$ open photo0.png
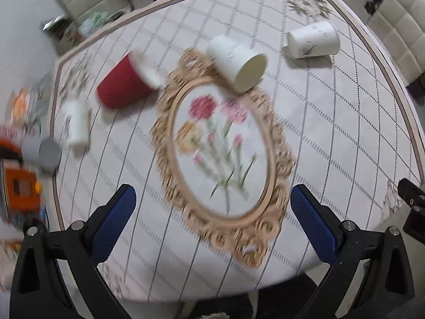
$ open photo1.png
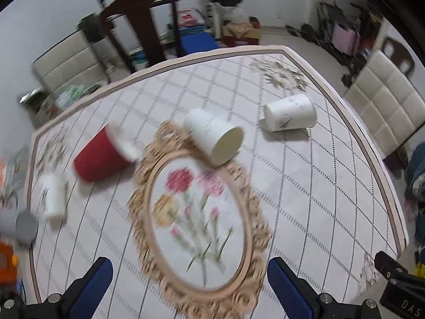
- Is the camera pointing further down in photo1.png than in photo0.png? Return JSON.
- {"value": "no"}
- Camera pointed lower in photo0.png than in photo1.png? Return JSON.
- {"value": "yes"}
